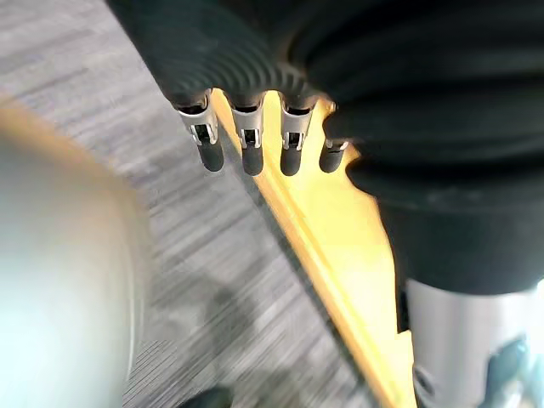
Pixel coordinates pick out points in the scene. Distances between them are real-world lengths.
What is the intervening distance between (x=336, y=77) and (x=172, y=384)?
585 mm

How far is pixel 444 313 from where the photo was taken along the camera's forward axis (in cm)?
6.4

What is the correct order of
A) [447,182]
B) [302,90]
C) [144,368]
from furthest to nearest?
[144,368]
[302,90]
[447,182]

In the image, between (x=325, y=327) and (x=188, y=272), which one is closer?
(x=188, y=272)

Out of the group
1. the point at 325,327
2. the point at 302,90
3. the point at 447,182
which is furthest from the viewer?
the point at 325,327

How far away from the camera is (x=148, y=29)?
65 millimetres

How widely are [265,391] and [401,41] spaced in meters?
0.66

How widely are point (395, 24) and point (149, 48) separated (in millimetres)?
66

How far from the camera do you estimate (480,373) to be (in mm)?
64

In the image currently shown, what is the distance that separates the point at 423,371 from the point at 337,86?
0.09 metres

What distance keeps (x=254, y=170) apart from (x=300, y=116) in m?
0.07

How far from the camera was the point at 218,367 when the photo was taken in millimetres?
515

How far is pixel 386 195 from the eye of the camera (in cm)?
6.2

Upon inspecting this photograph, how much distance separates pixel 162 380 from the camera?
470 millimetres

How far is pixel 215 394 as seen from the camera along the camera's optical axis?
50.6 centimetres

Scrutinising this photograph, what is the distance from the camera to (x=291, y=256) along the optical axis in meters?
0.60

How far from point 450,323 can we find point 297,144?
0.12 m

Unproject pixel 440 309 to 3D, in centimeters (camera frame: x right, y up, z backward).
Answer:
(4.0, -2.5, -6.5)

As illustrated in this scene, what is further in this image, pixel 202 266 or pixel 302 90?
pixel 202 266

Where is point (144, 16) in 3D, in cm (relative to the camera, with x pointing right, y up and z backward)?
(-3.3, 4.7, -6.2)

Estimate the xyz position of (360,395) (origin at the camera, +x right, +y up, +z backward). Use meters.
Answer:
(0.207, -0.474, -0.667)

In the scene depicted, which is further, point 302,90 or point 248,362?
point 248,362

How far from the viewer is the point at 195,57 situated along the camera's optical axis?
2.94 inches
